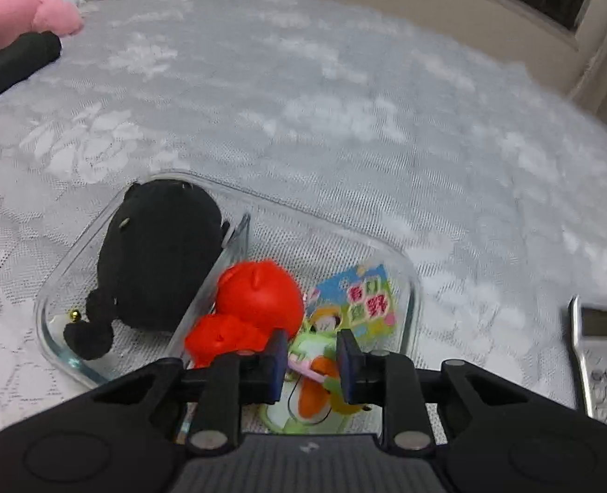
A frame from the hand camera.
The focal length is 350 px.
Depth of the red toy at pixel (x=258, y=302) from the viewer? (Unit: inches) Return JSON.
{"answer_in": 6.5}
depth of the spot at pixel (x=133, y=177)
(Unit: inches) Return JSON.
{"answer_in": 10.7}
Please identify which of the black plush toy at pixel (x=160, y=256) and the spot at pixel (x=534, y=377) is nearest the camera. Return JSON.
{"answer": "black plush toy at pixel (x=160, y=256)"}
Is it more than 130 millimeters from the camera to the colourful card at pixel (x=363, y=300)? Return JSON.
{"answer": true}
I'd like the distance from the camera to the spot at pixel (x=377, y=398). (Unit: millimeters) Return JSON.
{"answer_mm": 92}
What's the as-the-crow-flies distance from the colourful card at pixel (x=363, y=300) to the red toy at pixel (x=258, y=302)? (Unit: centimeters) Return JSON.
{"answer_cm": 5.3}
